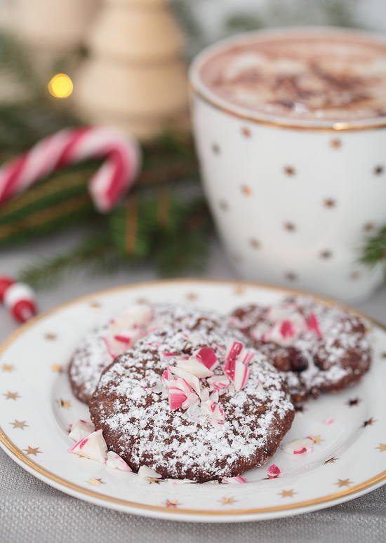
> What's the distance from my viewpoint to the crushed candy cane piece @ (91,447)?
about 0.306 meters
> open gripper how much for the chocolate cookie @ (191,406)?
about 0.073 meters
